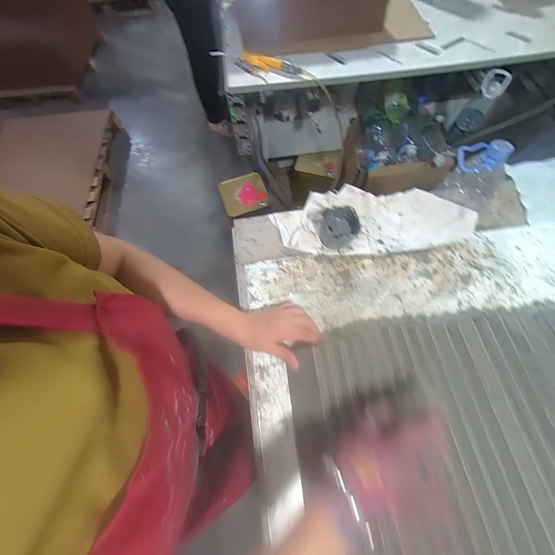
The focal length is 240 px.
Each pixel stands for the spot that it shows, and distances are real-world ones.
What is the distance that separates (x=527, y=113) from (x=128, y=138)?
269.2 cm

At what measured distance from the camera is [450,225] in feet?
1.539

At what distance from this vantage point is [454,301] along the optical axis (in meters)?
0.435

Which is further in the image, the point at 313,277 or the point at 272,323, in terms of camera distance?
the point at 313,277

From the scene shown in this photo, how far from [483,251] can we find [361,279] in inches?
9.78

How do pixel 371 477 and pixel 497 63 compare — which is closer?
pixel 371 477

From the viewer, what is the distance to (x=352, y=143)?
130.3 centimetres

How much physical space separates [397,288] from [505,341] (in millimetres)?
164

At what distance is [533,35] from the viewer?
80.5 cm

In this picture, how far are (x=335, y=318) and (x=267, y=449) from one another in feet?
0.747

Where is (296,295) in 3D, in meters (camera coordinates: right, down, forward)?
(0.036, 0.033, 0.445)

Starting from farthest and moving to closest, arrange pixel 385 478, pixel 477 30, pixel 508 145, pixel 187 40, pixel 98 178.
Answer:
pixel 98 178, pixel 187 40, pixel 477 30, pixel 508 145, pixel 385 478

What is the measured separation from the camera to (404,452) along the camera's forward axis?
24.2 cm

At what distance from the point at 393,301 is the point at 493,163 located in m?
0.296

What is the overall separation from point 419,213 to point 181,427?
544 millimetres

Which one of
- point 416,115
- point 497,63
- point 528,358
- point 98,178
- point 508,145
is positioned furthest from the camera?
point 98,178

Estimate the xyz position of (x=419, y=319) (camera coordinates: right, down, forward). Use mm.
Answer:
(251, 74, 425)

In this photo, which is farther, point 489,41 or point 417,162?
point 417,162

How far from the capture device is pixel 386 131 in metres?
1.084

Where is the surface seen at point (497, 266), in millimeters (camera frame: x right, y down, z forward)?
(419, -20, 458)

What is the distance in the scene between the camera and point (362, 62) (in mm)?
786

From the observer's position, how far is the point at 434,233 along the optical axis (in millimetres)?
478

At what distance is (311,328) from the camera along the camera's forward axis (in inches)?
15.16
